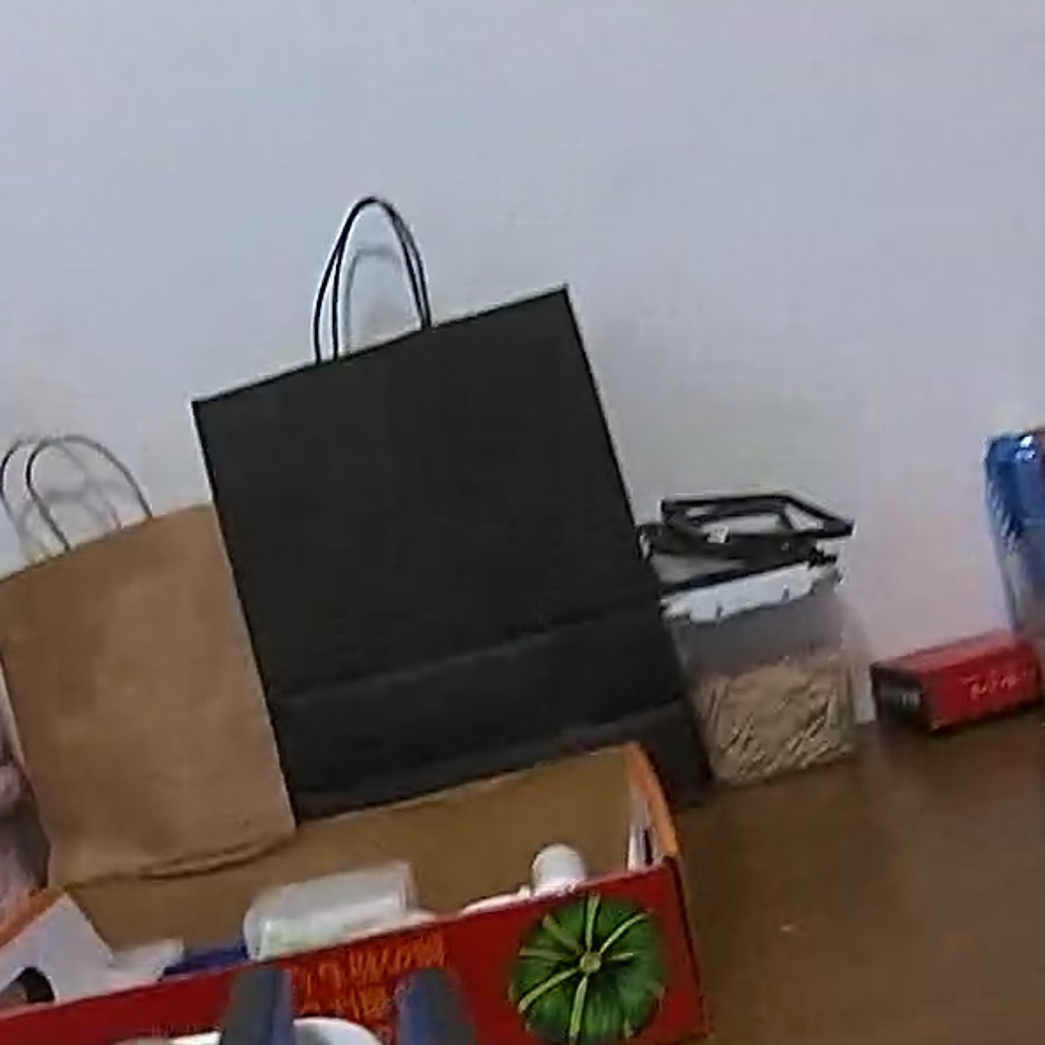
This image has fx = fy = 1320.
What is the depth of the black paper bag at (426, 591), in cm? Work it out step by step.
True size ≈ 24.8 cm
Endpoints: (252, 637), (635, 538)
Size in pixels = √((635 − 252)² + (637 − 538)²) = 396 px
Depth = focal length × true size ÷ size in pixels = 1320 × 24.8 ÷ 396 = 82.7 cm
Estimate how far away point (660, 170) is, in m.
0.837
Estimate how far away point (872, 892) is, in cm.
55.0
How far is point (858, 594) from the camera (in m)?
0.857
